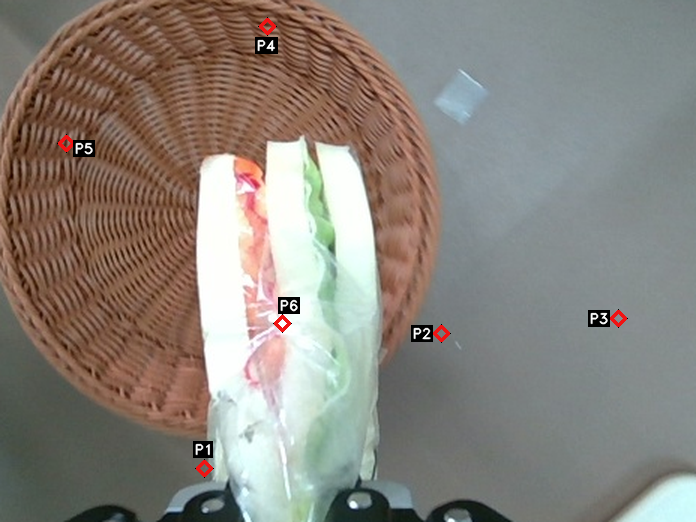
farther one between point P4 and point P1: Point P1.
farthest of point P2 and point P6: Point P2.
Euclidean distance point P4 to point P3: 31.5 cm.
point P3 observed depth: 41.9 cm.
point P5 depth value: 39.9 cm.
